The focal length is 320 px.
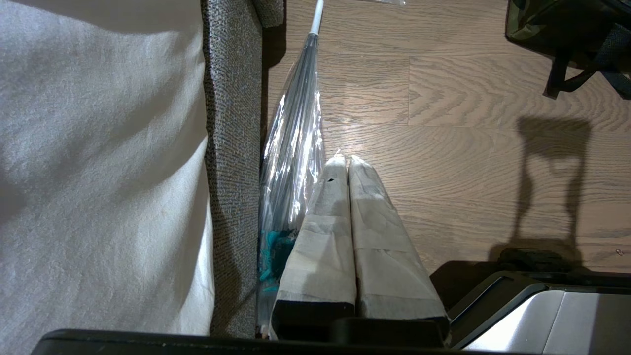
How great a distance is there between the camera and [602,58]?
1.630 feet

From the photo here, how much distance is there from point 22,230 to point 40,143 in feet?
0.104

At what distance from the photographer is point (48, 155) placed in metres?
0.119

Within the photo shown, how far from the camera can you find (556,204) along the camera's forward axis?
0.584 metres

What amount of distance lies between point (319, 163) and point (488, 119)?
0.326 meters

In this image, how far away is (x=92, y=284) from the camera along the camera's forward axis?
139 millimetres

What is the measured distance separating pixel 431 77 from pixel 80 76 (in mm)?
581

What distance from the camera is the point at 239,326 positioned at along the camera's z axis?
38.0cm

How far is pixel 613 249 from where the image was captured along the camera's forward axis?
1.905 ft

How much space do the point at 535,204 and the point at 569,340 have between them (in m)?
0.320

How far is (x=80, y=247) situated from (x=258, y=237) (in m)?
0.390

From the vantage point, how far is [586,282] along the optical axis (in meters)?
0.349

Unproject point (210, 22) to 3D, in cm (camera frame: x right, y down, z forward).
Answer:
(-9.3, -14.3, 28.3)

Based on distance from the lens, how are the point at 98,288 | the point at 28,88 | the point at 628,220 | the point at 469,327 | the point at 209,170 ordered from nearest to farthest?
the point at 28,88
the point at 98,288
the point at 209,170
the point at 469,327
the point at 628,220

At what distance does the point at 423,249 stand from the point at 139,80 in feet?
1.790

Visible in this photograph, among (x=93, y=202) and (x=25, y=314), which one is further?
(x=93, y=202)

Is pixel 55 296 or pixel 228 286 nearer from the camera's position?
pixel 55 296

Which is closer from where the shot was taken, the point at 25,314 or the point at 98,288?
the point at 25,314

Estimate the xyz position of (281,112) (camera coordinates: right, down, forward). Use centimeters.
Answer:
(-6.2, -12.9, 58.6)

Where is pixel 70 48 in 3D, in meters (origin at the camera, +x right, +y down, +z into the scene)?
(-0.098, -0.054, 0.127)

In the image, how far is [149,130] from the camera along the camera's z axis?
0.596 feet

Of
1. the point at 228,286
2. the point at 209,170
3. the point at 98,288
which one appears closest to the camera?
the point at 98,288

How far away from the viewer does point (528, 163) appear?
58.7 cm
